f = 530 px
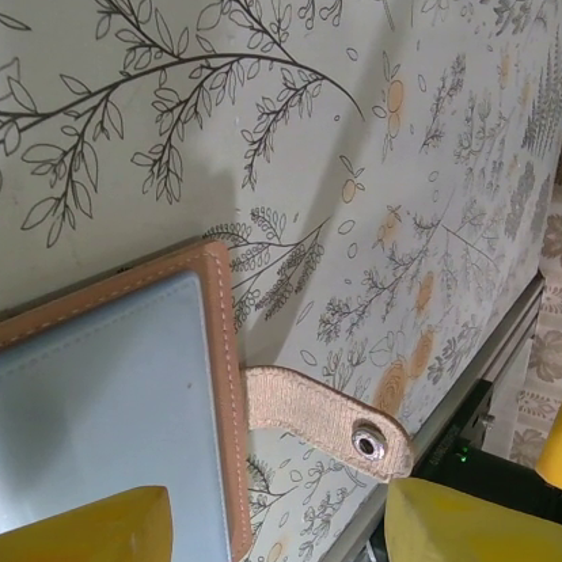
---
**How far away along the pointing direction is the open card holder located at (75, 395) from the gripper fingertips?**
about 0.4 inches

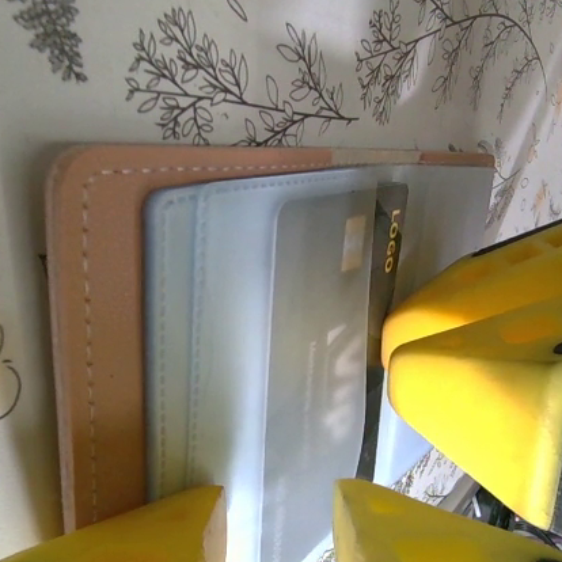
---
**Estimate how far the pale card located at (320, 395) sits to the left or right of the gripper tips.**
right by 0.4 inches

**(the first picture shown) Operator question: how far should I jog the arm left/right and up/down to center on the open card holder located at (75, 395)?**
left by 1.5 inches, up by 0.7 inches

